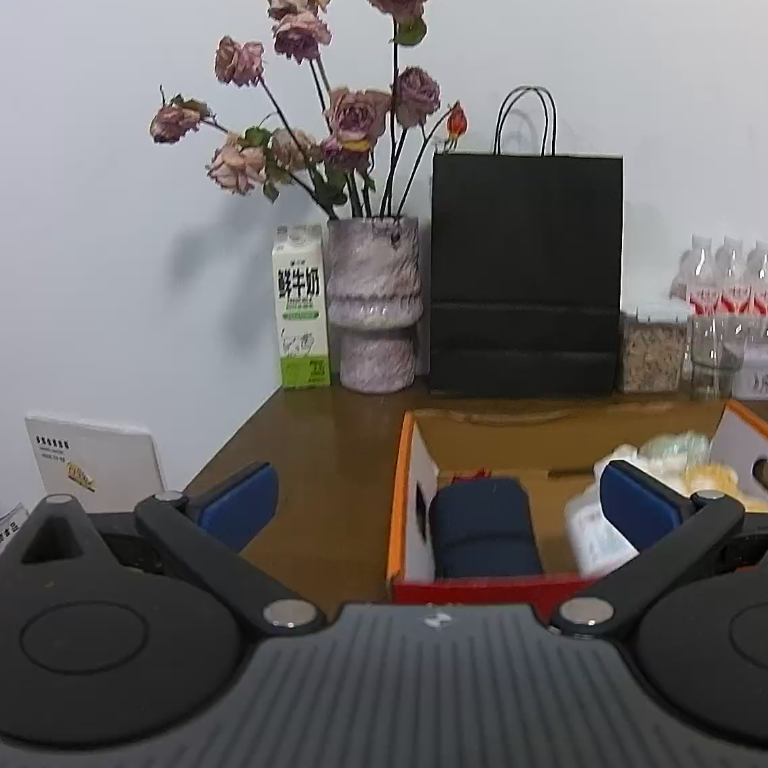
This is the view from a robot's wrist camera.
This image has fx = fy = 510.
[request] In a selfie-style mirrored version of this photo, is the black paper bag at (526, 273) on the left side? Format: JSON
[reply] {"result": "yes"}
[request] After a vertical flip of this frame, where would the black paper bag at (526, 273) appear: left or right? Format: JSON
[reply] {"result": "right"}
